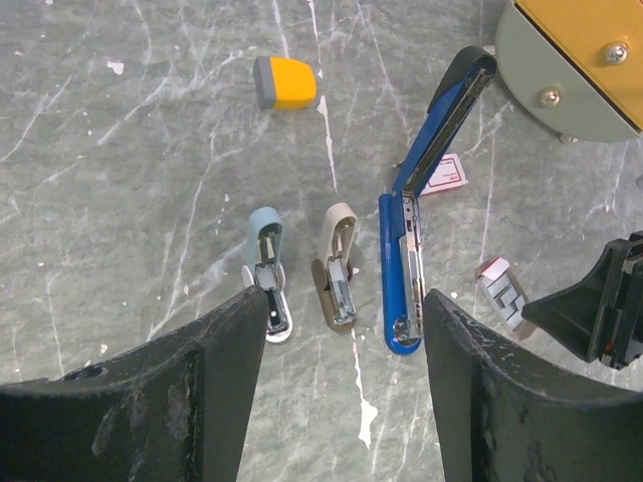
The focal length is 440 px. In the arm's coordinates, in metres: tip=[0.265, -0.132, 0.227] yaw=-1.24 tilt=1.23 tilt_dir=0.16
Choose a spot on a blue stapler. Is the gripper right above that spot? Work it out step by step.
Blue stapler: at (470, 72)
Where the gripper would land: (228, 340)
Error right in the picture ≈ 0.131 m
Error up in the picture ≈ 0.191 m
Picture right, in the arm's axes = (cos(yaw), sin(yaw)) = (cos(-1.24), sin(-1.24)) = (0.325, -0.946)
Picture up, in the arm's axes = (-sin(yaw), cos(yaw)) = (0.946, 0.325)
Move = error right × picture right + error up × picture up = 0.131 × (0.325, -0.946) + 0.191 × (0.946, 0.325) = (0.223, -0.062) m
Goal = tip + move = (0.265, -0.132) + (0.223, -0.062) = (0.488, -0.194) m
Distance to move = √(0.223² + (-0.062)²) = 0.231 m
Lined up (within 0.02 m)? 0.231 ≥ 0.02, so no
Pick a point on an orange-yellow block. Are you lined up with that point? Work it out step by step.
Orange-yellow block: at (283, 75)
Where the gripper would land: (228, 340)
Error right in the picture ≈ 0.020 m
Error up in the picture ≈ 0.231 m
Picture right, in the arm's axes = (cos(yaw), sin(yaw)) = (cos(-1.24), sin(-1.24)) = (0.325, -0.946)
Picture up, in the arm's axes = (-sin(yaw), cos(yaw)) = (0.946, 0.325)
Move = error right × picture right + error up × picture up = 0.020 × (0.325, -0.946) + 0.231 × (0.946, 0.325) = (0.225, 0.056) m
Goal = tip + move = (0.265, -0.132) + (0.225, 0.056) = (0.490, -0.076) m
Distance to move = √(0.225² + 0.056²) = 0.232 m
Lined up (within 0.02 m)? 0.232 ≥ 0.02, so no
